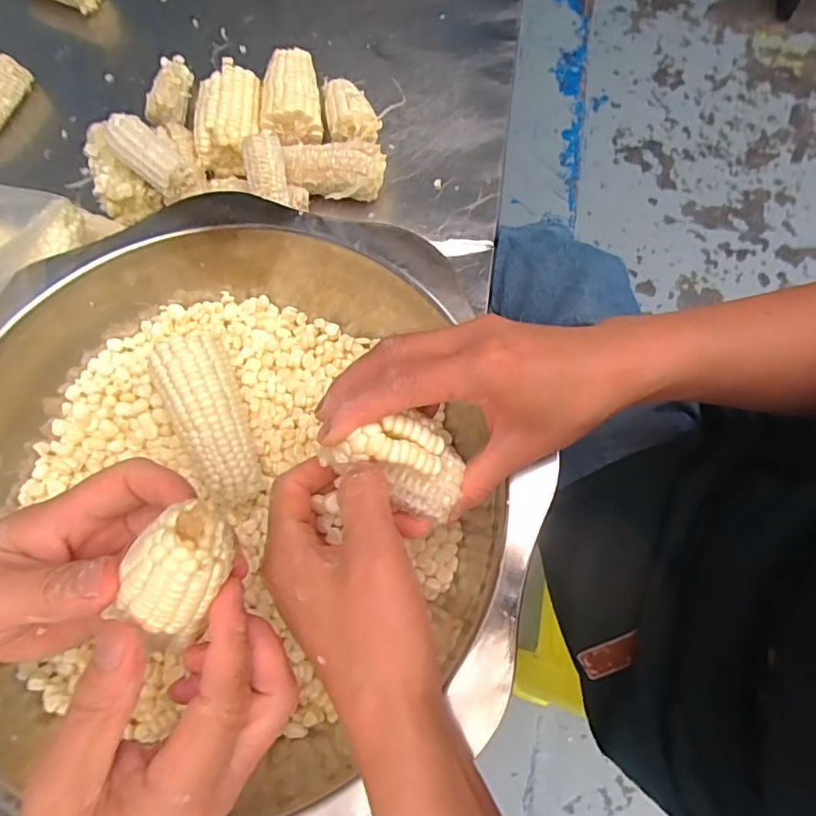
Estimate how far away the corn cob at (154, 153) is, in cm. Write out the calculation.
Endpoints: (110, 116), (189, 186)
Physical size ~ 8.7 cm
Size in the image = sqrt((189 - 110)**2 + (186 - 116)**2) = 106 px
Focal length ~ 530 px
Depth = focal length * physical size / size in the image = 530 * 8.7 / 106 = 43.5 cm
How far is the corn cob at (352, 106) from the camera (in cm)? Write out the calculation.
Endpoints: (342, 78), (342, 141)
Physical size ~ 5.8 cm
Size in the image = 141 - 78 = 63 px
Depth = focal length * physical size / size in the image = 530 * 5.8 / 63 = 48.8 cm
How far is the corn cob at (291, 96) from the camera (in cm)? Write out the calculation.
Endpoints: (288, 48), (292, 144)
Physical size ~ 8.8 cm
Size in the image = sqrt((292 - 288)**2 + (144 - 48)**2) = 96 px
Depth = focal length * physical size / size in the image = 530 * 8.8 / 96 = 48.6 cm
